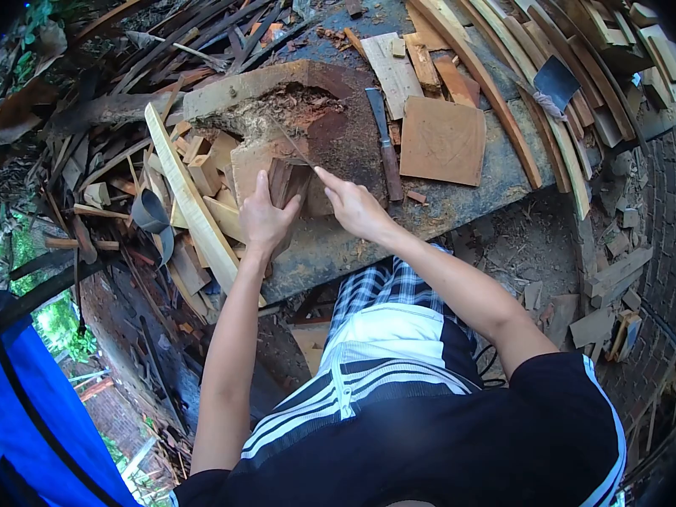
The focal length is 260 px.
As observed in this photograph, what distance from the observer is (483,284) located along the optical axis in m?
0.281

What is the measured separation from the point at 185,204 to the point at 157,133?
23.2cm

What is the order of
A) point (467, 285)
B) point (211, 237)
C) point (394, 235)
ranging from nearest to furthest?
point (467, 285), point (394, 235), point (211, 237)

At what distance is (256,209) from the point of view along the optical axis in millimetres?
373

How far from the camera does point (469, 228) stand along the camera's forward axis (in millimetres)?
1102

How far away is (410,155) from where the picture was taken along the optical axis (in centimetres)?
52.4

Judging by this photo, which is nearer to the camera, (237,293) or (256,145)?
(237,293)

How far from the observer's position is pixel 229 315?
0.320 meters

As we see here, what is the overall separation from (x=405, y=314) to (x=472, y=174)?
0.360 m

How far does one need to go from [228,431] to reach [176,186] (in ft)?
2.082

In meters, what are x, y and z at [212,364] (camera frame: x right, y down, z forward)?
(-0.161, 0.143, 0.283)

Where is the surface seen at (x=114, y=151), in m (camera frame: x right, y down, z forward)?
(-1.325, -0.610, 1.014)

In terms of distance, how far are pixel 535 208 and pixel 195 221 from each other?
56.54 inches

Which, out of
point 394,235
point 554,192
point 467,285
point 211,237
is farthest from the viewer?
point 554,192

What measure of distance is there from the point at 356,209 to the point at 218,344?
257 mm

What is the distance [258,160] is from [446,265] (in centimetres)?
40.0

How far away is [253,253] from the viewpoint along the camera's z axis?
1.201ft

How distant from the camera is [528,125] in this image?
17.49 inches

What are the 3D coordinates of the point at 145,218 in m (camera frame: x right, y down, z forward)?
(-0.607, -0.111, 0.649)

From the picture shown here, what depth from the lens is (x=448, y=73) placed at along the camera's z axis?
1.401 feet

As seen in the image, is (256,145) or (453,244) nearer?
(256,145)

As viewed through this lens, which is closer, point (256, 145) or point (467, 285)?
point (467, 285)

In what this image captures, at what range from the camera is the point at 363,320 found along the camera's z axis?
39.8 cm
